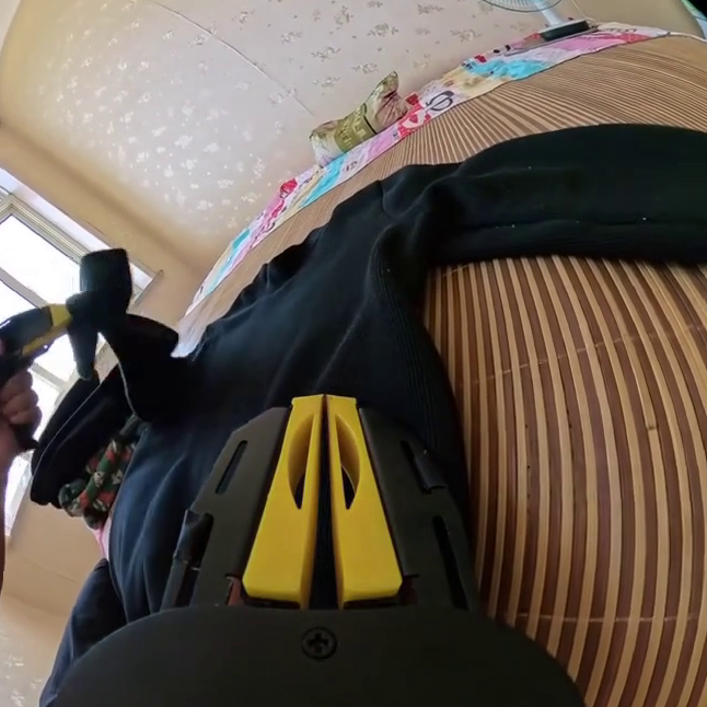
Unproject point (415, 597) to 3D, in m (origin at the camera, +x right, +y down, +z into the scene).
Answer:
(0.015, 0.049, 0.050)

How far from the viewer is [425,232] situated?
20.9 centimetres

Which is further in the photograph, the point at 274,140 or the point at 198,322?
the point at 274,140

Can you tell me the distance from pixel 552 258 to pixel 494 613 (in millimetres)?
175

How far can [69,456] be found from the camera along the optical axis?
0.460 metres

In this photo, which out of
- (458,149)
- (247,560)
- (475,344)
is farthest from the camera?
(458,149)

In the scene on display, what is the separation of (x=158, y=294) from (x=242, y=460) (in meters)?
2.394

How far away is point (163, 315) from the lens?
1977 millimetres

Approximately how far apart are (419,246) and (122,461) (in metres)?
0.706

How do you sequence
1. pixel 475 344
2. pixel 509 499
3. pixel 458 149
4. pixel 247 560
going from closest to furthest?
pixel 247 560
pixel 509 499
pixel 475 344
pixel 458 149

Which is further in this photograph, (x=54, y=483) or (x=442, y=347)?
(x=54, y=483)

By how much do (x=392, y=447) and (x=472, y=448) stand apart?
0.169 ft

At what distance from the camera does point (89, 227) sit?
163.4cm

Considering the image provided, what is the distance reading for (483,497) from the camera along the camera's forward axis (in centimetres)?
10.5

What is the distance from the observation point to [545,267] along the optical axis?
0.513 feet

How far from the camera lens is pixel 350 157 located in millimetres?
1064

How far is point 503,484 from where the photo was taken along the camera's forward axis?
10.3cm

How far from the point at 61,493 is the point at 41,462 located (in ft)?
0.333

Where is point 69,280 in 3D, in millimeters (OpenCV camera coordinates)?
(-2034, -649, 1632)

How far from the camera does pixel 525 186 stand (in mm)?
165

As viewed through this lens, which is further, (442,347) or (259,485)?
(442,347)

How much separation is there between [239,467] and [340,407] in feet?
0.151

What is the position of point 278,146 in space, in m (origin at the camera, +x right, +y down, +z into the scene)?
(-0.374, -1.171, 1.502)
